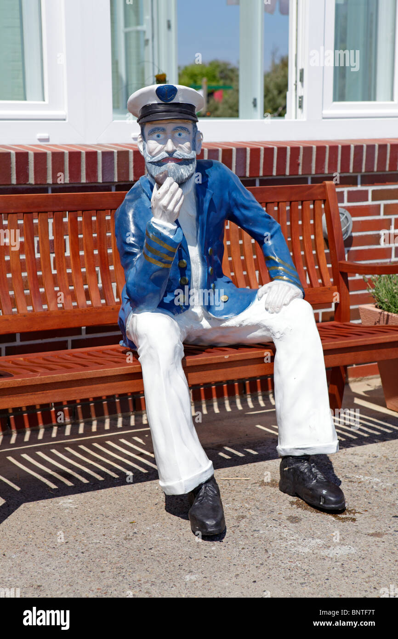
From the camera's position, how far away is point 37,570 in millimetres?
2586

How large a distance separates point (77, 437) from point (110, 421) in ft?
0.90

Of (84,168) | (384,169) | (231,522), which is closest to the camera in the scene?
(231,522)

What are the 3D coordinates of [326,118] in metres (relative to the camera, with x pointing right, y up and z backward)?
(0.78, 1.23, -4.71)

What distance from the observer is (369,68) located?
5.07 metres

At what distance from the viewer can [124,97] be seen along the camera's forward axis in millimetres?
4848

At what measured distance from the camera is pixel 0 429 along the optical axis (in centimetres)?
383

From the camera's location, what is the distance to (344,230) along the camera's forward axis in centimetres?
441

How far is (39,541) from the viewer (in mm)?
2795

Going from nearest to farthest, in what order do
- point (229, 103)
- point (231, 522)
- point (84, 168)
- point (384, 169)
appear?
point (231, 522), point (84, 168), point (384, 169), point (229, 103)

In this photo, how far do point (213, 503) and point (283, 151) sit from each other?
2.20 m

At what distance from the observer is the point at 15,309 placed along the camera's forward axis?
391 cm

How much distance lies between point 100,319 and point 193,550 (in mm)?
1232

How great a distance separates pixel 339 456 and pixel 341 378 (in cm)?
44

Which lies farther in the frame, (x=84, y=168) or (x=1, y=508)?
(x=84, y=168)

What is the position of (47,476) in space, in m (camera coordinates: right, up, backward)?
(-0.66, -0.69, -3.36)

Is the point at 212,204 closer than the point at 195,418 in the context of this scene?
Yes

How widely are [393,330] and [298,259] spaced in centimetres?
67

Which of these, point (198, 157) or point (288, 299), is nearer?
point (288, 299)

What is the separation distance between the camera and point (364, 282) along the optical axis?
15.4ft

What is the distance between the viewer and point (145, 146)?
303 cm

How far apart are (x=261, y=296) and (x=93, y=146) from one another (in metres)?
1.39

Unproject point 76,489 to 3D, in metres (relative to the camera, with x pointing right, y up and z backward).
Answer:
(-0.52, -0.72, -3.24)
